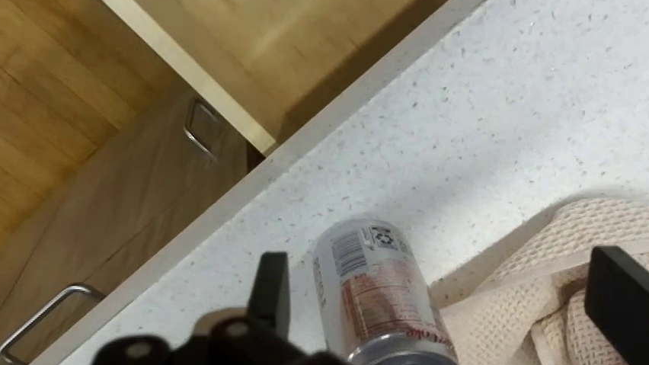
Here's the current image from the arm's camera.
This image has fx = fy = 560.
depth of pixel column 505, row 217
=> 0.316 m
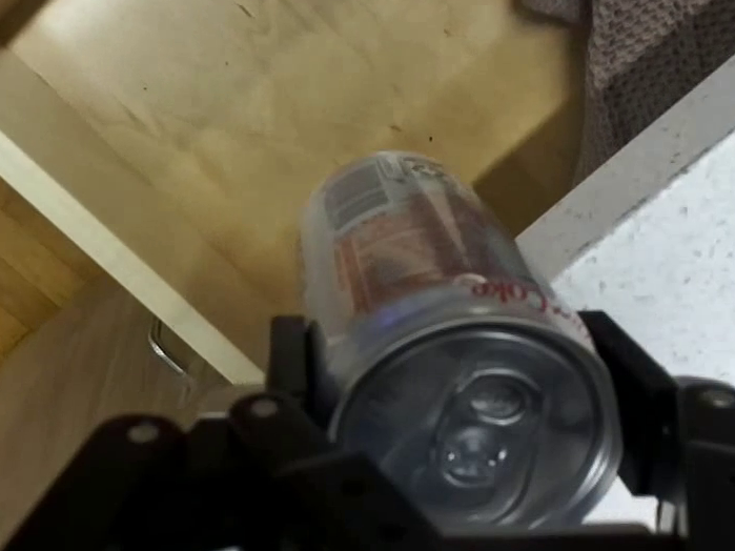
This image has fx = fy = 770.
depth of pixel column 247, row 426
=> 0.118 m
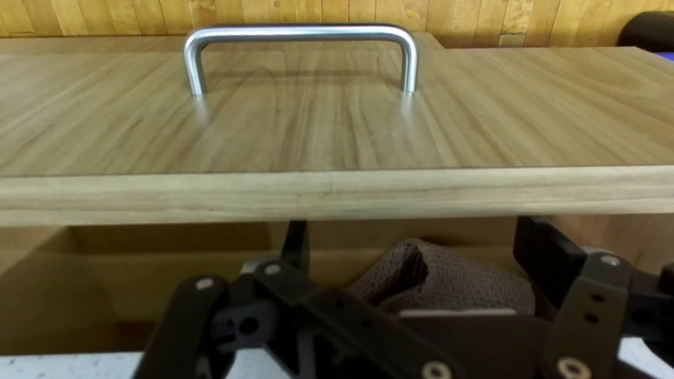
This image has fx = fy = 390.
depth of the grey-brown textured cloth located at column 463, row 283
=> 0.277 m
